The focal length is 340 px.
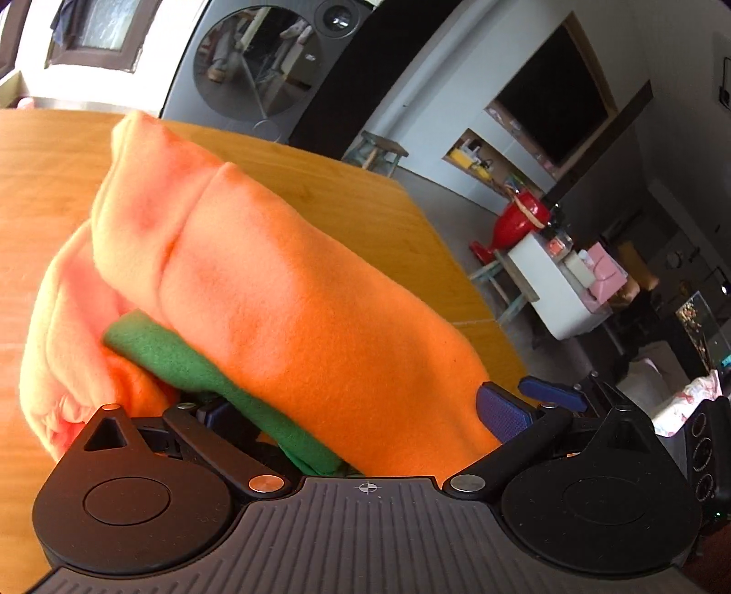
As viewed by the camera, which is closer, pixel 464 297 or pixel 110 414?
pixel 110 414

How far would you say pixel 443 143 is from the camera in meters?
2.419

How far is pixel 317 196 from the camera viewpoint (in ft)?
1.128

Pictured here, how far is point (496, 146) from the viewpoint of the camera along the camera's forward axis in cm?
267.6

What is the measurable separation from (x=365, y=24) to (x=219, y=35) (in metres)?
0.601

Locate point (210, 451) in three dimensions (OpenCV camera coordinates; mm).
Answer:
(-36, 35, 69)

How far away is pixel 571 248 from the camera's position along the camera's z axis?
181.1 centimetres

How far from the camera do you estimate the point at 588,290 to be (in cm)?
188.2

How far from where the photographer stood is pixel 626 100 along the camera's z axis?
2563mm

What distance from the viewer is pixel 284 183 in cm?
32.3

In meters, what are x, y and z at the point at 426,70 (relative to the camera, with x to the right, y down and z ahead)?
(0.369, -1.390, 1.697)

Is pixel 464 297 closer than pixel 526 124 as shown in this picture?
Yes

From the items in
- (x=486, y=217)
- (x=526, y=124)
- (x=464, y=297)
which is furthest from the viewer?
(x=486, y=217)

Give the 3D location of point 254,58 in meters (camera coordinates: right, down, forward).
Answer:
(-0.437, -0.959, 1.053)

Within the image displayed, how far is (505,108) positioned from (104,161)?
9.515ft

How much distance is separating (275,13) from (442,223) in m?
1.640

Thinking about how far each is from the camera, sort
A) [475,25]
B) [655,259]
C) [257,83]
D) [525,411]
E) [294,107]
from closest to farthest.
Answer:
[525,411]
[257,83]
[294,107]
[475,25]
[655,259]

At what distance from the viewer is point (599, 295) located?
75.22 inches

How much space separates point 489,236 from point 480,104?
1080 mm

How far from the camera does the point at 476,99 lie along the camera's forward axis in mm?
2138

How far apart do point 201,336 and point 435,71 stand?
230.2cm

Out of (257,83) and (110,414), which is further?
(257,83)

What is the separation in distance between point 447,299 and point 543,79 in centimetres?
290.2
